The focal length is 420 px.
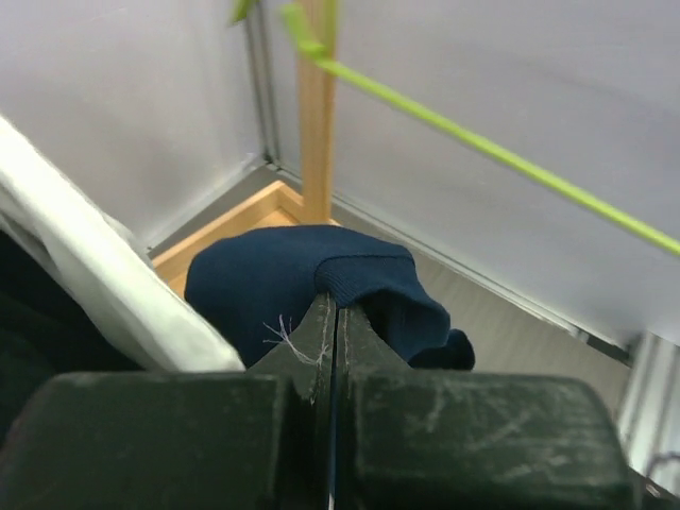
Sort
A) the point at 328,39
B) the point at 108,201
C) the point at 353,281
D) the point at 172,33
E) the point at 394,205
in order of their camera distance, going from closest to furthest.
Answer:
the point at 353,281
the point at 328,39
the point at 172,33
the point at 108,201
the point at 394,205

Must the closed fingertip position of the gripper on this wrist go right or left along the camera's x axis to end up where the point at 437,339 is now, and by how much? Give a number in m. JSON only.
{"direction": "right", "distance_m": 0.040}

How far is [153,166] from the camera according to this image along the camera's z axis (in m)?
0.657

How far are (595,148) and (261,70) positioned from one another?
1.740 feet

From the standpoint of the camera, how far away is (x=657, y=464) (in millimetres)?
505

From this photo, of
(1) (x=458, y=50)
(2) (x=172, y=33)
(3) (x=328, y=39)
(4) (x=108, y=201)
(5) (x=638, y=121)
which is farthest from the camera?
(4) (x=108, y=201)

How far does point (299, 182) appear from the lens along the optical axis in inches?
32.49

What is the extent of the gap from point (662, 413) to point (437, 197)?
430mm

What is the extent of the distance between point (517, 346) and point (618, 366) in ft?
0.466

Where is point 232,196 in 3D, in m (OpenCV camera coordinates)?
(-0.205, -0.116, 0.790)

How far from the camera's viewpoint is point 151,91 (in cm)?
59.1

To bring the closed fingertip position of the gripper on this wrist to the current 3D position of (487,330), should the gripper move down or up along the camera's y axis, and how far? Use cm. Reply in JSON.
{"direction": "down", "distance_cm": 9.2}

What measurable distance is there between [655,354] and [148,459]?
2.457 feet

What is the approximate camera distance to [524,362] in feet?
1.915

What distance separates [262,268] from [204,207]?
0.650 metres

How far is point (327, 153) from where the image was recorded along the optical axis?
52.4 cm

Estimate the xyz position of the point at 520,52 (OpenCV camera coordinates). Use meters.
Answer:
(0.207, -0.235, 0.473)

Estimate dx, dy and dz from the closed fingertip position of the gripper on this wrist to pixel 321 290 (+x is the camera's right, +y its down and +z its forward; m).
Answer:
(-0.004, -0.006, -0.008)

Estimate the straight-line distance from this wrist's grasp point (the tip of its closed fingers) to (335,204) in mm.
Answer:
618

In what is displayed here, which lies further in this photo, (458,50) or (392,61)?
(392,61)

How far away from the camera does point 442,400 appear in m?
0.033

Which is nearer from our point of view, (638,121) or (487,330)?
(638,121)

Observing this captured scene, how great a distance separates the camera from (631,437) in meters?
0.525

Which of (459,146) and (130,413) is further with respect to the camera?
(459,146)

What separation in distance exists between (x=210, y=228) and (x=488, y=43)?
46.6cm

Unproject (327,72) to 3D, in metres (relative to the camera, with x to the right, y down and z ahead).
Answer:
(-0.013, -0.191, 0.431)

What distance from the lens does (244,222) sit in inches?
27.65
